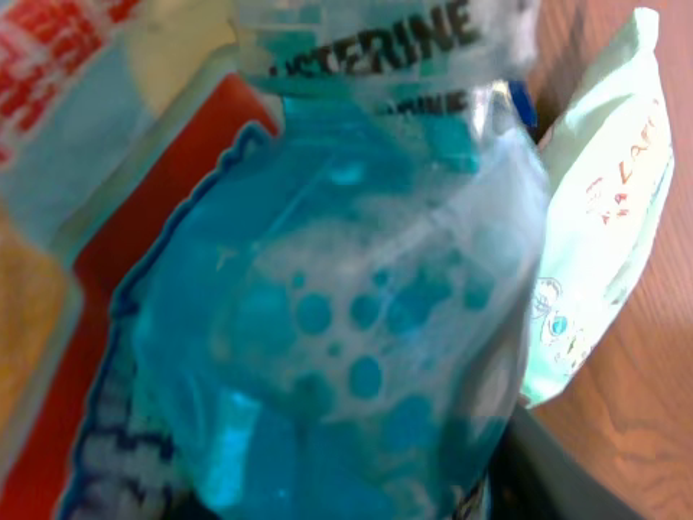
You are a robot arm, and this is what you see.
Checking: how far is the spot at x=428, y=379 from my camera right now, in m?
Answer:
0.062 m
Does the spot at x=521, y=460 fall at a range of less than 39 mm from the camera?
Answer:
no
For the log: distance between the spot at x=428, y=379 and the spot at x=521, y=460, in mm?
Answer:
20 mm
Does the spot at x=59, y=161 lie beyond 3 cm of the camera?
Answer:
yes
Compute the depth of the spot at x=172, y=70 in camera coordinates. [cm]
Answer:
8.4 cm
